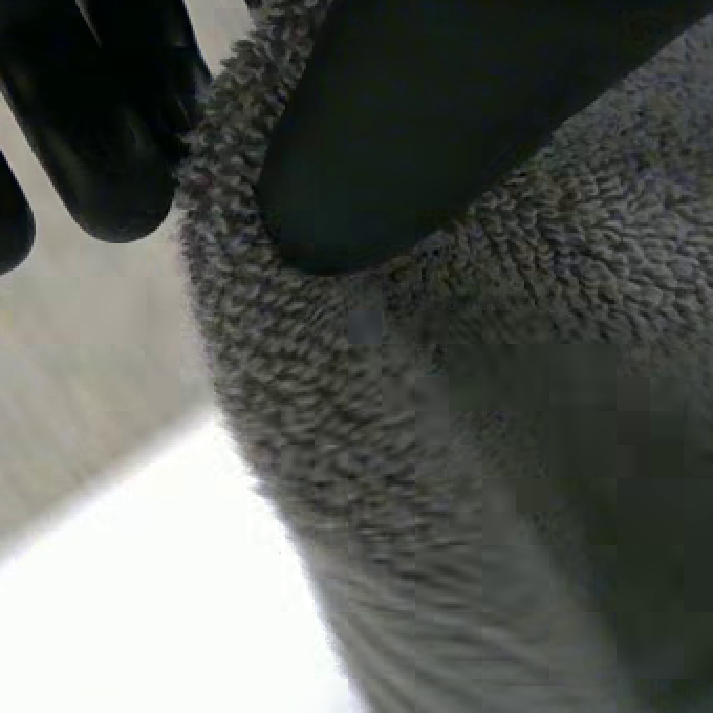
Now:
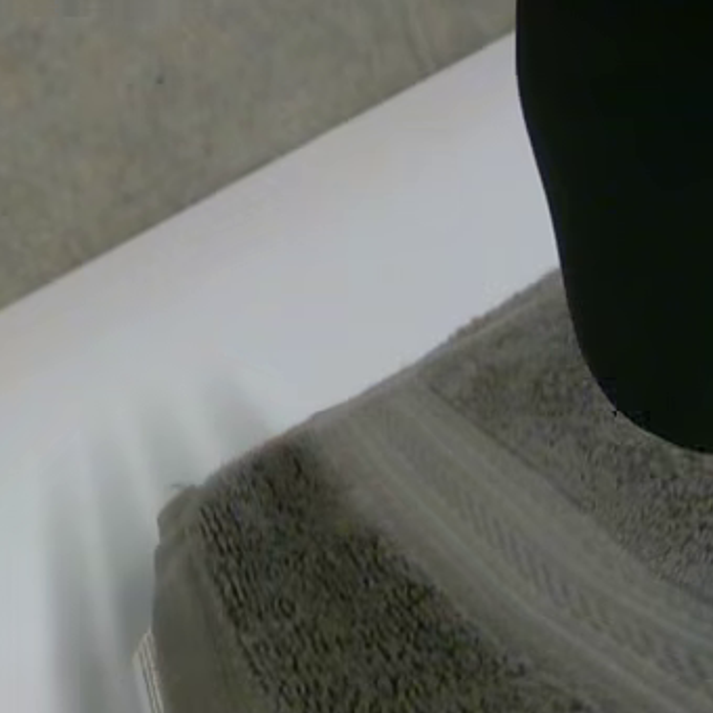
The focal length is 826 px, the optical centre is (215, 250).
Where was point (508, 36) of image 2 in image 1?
hidden
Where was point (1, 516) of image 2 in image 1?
out of view
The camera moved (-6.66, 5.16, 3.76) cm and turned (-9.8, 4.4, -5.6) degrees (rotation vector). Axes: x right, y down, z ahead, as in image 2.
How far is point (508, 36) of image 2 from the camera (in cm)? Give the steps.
Same point in image 1: hidden, so can't triangulate
Depth ~ 68.1 cm
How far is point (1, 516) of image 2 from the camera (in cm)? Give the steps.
Same point in image 1: out of view, so can't triangulate
Depth ~ 38.6 cm
